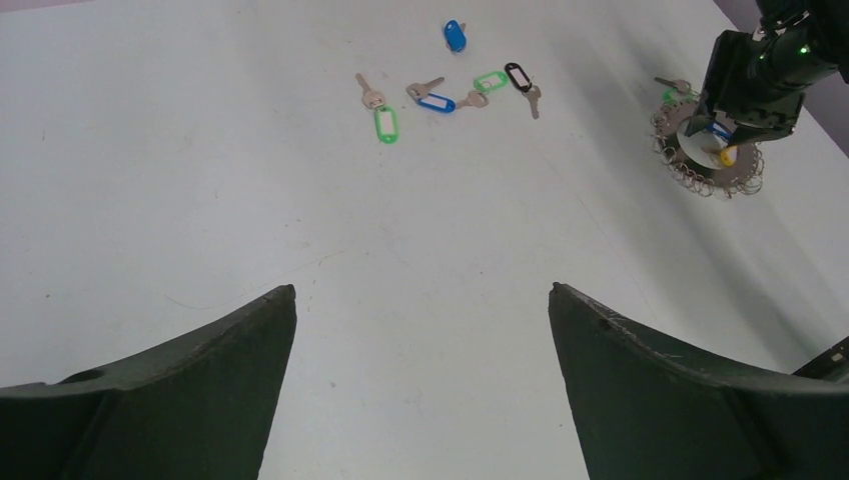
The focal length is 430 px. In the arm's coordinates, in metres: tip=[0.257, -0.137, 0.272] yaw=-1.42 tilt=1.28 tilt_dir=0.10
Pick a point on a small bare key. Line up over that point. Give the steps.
Small bare key: pixel (476, 100)
Spot straight below the gripper: (379, 377)
Gap right in the image ≈ 0.105 m
Gap up in the image ≈ 0.329 m
Image right, in the arm's axes = (cos(yaw), sin(yaw)) = (cos(-1.42), sin(-1.42)) = (0.150, -0.989)
Image up, in the arm's axes = (-sin(yaw), cos(yaw)) = (0.989, 0.150)
Move = gap right × image right + gap up × image up = 0.105 × (0.150, -0.989) + 0.329 × (0.989, 0.150) = (0.341, -0.054) m
Goal = tip + move = (0.257, -0.137) + (0.341, -0.054) = (0.598, -0.191) m
Distance to move = √(0.341² + (-0.054)²) = 0.345 m
Already lined up (within 0.02 m)? 0.345 ≥ 0.02, so no
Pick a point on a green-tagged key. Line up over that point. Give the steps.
Green-tagged key: pixel (384, 114)
Spot straight below the gripper: (379, 377)
Gap right in the image ≈ -0.006 m
Gap up in the image ≈ 0.290 m
Image right, in the arm's axes = (cos(yaw), sin(yaw)) = (cos(-1.42), sin(-1.42)) = (0.150, -0.989)
Image up, in the arm's axes = (-sin(yaw), cos(yaw)) = (0.989, 0.150)
Move = gap right × image right + gap up × image up = -0.006 × (0.150, -0.989) + 0.290 × (0.989, 0.150) = (0.286, 0.049) m
Goal = tip + move = (0.257, -0.137) + (0.286, 0.049) = (0.543, -0.088) m
Distance to move = √(0.286² + 0.049²) = 0.290 m
Already lined up (within 0.02 m)? 0.290 ≥ 0.02, so no
